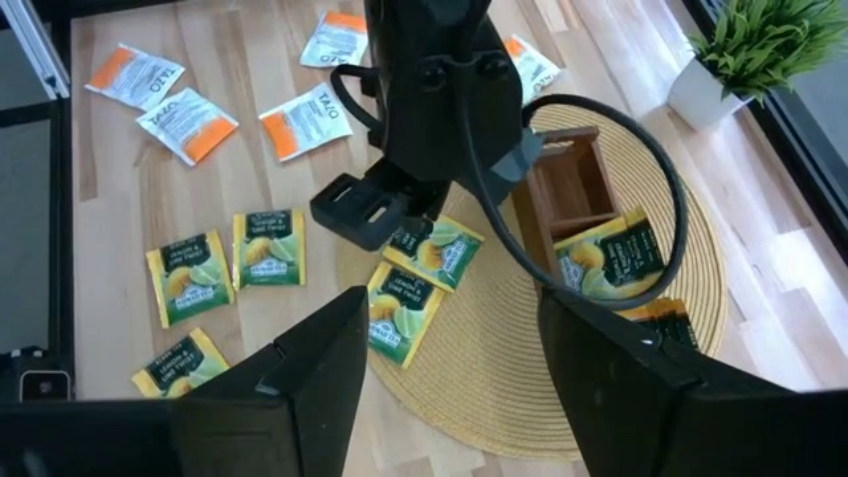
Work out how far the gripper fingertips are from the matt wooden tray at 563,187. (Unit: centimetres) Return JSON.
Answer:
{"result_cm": 33.6}
